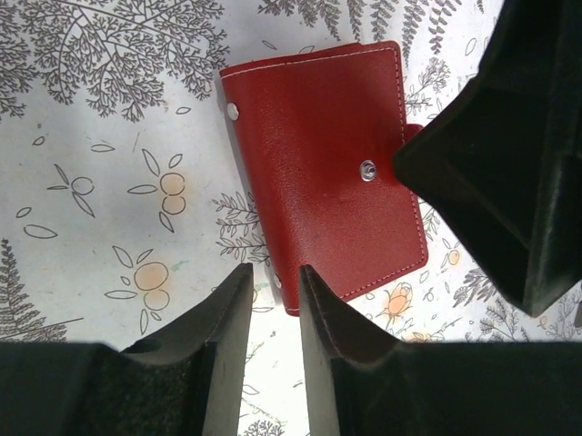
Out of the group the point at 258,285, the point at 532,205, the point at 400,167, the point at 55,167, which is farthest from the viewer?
the point at 258,285

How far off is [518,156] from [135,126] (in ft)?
0.406

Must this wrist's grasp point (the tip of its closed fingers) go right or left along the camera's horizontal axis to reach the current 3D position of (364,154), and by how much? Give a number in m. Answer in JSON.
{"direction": "right", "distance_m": 0.037}

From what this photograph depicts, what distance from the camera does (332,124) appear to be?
16.0cm

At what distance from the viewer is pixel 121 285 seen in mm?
145

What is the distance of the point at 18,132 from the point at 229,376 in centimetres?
10.5

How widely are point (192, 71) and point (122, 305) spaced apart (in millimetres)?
94

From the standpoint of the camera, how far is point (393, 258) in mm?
180

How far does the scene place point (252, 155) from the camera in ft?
0.496

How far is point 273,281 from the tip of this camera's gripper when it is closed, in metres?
0.029

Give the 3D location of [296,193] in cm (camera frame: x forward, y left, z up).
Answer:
(15.7, -0.2, 1.0)

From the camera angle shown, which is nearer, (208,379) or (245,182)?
(208,379)

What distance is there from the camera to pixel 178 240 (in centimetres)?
15.4

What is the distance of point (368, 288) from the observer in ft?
0.577

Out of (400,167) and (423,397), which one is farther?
(400,167)

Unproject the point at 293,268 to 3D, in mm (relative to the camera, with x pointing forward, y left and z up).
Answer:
(163, -1, -21)

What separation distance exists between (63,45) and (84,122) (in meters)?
0.025

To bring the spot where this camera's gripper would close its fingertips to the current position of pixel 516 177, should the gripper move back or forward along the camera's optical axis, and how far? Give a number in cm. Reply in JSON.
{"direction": "back", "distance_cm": 4.4}

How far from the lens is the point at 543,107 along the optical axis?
88mm

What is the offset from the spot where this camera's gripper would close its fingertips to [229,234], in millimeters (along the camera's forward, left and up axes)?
(15, 20, 13)

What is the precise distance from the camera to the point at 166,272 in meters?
0.153

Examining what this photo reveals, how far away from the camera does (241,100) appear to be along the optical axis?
0.477ft

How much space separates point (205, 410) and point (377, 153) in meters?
0.135

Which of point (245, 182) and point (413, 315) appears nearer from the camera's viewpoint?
point (245, 182)

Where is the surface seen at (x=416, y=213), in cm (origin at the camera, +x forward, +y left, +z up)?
(18.5, -5.8, 0.2)

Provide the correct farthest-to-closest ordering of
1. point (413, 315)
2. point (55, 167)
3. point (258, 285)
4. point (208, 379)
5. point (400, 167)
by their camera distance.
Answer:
point (413, 315), point (258, 285), point (400, 167), point (55, 167), point (208, 379)

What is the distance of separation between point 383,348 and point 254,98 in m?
0.105
